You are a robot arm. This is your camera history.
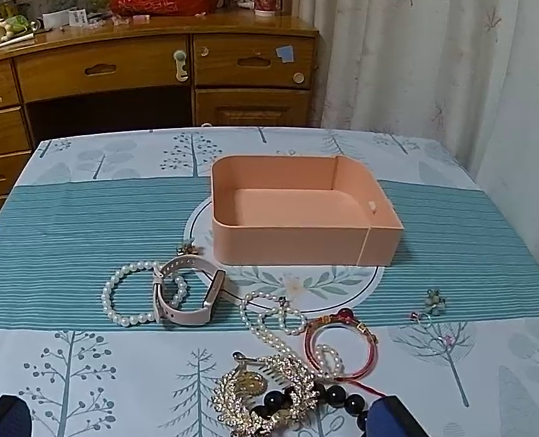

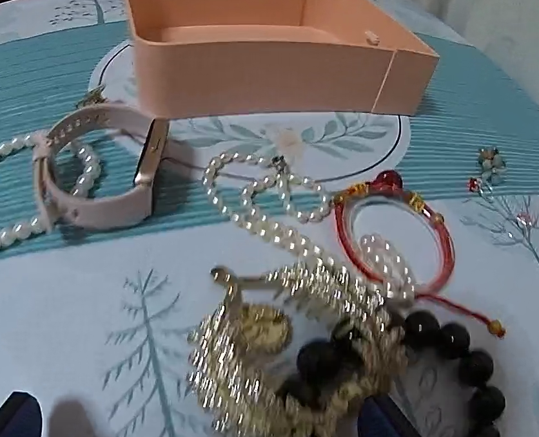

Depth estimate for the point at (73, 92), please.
The depth is 212 millimeters.
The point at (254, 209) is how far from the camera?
Estimated at 170 millimeters.
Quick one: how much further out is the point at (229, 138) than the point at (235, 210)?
The point at (229, 138) sits 31 millimeters further back.
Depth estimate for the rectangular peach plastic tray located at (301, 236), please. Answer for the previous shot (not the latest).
The camera is 352 millimeters from the rectangular peach plastic tray located at (301, 236).
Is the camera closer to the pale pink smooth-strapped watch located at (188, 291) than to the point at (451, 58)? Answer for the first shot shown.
Yes.
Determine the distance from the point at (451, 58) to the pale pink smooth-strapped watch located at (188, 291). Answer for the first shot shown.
roughly 601 millimeters
